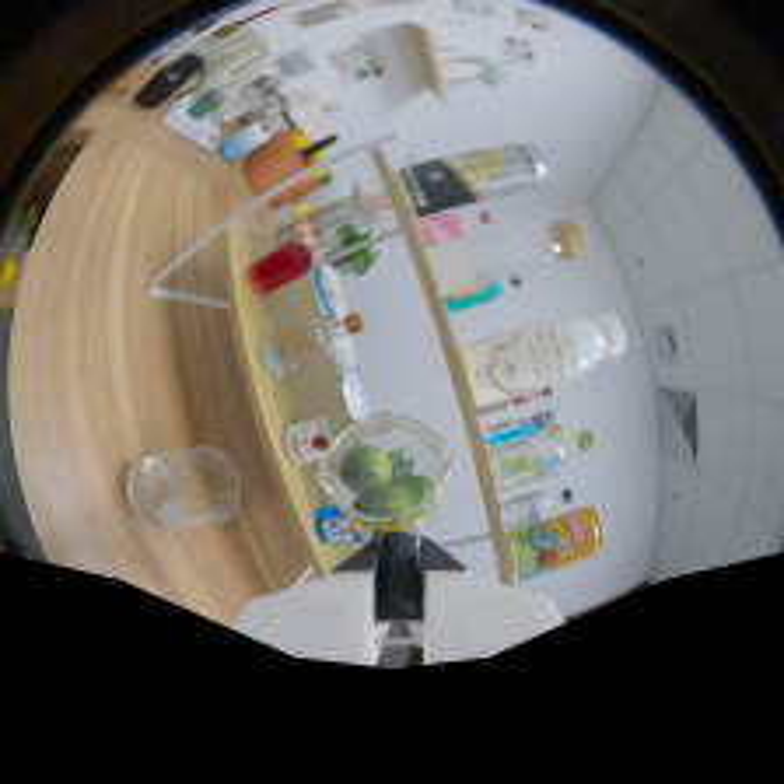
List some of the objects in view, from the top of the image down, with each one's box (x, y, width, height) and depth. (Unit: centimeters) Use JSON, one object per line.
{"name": "clear plastic bottle", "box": [399, 144, 151, 73], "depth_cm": 21.6}
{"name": "wooden shelf", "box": [371, 150, 143, 434], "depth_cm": 21.3}
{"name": "wooden shelf", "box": [228, 224, 132, 350], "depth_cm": 36.0}
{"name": "clear plastic bottle", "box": [262, 312, 102, 62], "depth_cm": 25.5}
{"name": "white bottle", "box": [462, 312, 164, 94], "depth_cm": 21.3}
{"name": "clear plastic bottle", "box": [490, 424, 77, 70], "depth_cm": 22.6}
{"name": "clear plastic bottle", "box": [500, 490, 56, 42], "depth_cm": 32.0}
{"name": "orange can", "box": [508, 508, 94, 73], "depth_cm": 21.6}

